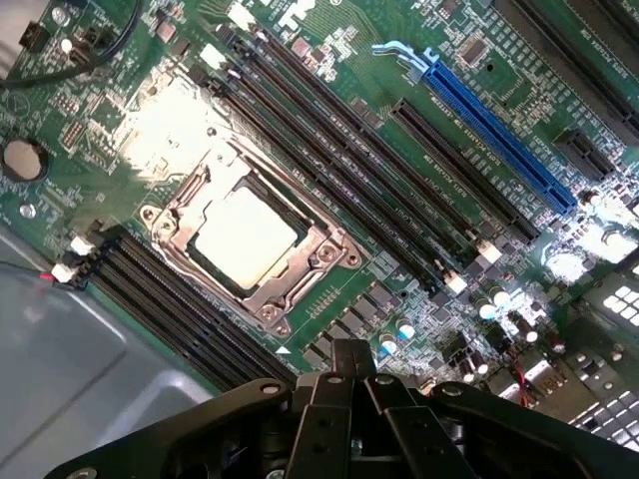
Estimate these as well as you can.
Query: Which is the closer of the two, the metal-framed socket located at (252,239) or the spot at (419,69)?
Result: The spot at (419,69)
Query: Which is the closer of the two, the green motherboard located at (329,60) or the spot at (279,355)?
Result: The green motherboard located at (329,60)
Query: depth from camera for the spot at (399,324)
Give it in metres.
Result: About 0.202 m
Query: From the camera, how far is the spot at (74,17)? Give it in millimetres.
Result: About 183 mm
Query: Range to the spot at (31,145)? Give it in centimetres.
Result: About 19.8 cm
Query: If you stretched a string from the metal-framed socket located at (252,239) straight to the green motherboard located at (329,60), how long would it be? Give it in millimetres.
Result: About 92 mm
